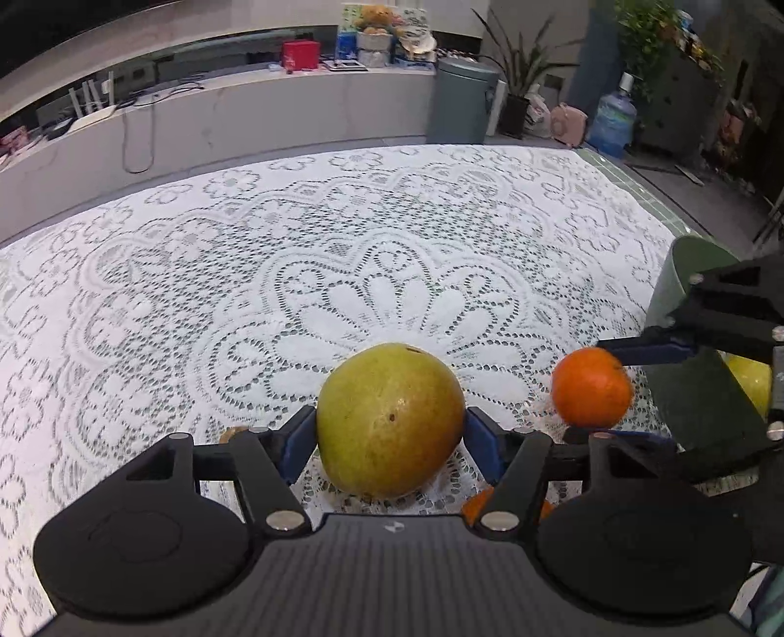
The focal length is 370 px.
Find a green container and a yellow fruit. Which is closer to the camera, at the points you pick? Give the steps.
Green container: at (700, 401), depth ~ 15.3 cm
Yellow fruit: at (390, 410), depth ~ 12.8 cm
Comparison: 12.8 < 15.3
Closer to the camera: yellow fruit
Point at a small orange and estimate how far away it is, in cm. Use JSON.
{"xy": [592, 385], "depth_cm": 15.0}
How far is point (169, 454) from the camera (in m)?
0.081
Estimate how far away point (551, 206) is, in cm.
36.5
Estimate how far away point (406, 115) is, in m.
1.385
